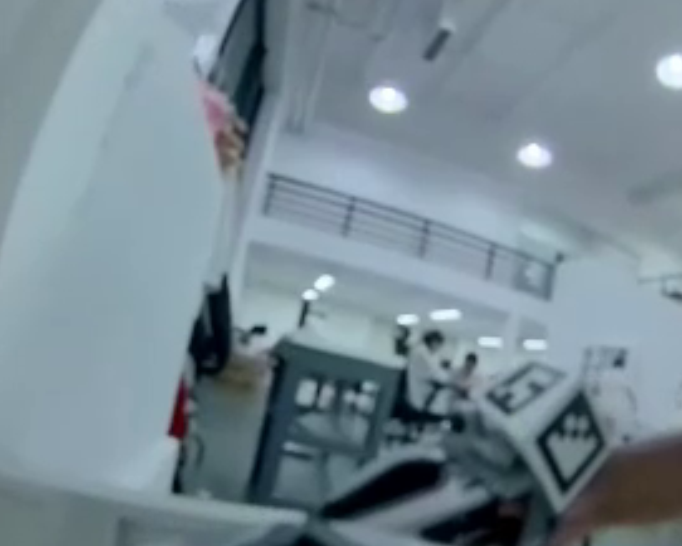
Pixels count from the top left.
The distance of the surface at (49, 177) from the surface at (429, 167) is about 6.84 m.
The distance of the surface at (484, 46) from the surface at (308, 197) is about 3.31 m.
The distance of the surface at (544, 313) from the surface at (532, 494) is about 7.20 m.
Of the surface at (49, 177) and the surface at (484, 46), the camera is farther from the surface at (484, 46).
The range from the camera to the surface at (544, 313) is 6.45 m.
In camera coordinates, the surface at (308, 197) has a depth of 6.14 m.
